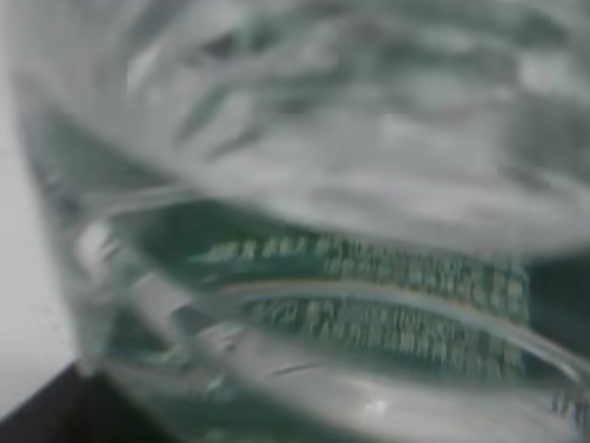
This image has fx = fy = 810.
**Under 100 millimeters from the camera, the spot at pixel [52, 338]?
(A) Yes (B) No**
B

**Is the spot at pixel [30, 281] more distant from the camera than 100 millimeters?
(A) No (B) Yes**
B

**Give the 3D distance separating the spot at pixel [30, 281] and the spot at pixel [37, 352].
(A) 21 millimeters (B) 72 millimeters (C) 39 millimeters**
A

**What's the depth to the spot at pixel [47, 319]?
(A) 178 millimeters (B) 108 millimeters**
A

